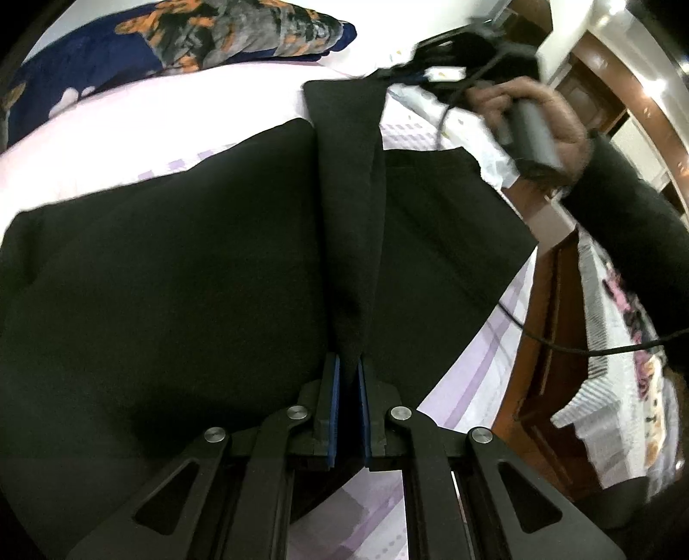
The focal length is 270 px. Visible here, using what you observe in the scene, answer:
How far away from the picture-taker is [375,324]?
144mm

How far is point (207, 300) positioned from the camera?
0.115 meters

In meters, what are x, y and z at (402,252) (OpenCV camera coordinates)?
(0.040, -0.027, 0.178)

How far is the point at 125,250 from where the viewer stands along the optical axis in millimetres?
106

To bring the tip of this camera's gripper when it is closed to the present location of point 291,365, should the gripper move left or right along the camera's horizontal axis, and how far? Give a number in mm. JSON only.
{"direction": "left", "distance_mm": 24}

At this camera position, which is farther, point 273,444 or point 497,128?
point 497,128

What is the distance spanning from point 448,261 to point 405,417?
0.478ft

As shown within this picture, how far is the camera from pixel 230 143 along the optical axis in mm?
183

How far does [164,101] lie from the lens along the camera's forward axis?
18.2 centimetres

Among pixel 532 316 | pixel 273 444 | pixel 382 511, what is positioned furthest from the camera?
pixel 532 316

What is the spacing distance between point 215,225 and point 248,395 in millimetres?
92

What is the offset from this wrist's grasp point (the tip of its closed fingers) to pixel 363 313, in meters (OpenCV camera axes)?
(0.010, -0.023, 0.005)

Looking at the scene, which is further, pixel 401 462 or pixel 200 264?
pixel 200 264

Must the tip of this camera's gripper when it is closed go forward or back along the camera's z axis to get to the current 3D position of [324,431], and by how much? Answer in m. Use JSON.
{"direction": "back", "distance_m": 0.059}

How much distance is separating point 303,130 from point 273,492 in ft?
0.764

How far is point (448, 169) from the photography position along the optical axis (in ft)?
0.874

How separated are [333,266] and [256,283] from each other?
0.140ft

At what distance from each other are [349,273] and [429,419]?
0.293 feet

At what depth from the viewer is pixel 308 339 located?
12.5 centimetres

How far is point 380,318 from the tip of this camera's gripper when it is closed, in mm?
33

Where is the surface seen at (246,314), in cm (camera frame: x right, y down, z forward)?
(-4.6, 1.1, 12.0)

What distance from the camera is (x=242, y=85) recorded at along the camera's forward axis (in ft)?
0.798

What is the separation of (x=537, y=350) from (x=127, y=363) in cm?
144.7

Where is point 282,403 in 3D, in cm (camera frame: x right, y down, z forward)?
(-2.7, 4.9, 10.6)

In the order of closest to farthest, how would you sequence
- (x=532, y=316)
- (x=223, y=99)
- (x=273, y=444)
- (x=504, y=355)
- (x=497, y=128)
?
(x=273, y=444)
(x=497, y=128)
(x=504, y=355)
(x=223, y=99)
(x=532, y=316)

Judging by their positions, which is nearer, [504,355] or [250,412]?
[250,412]

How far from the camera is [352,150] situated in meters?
0.188
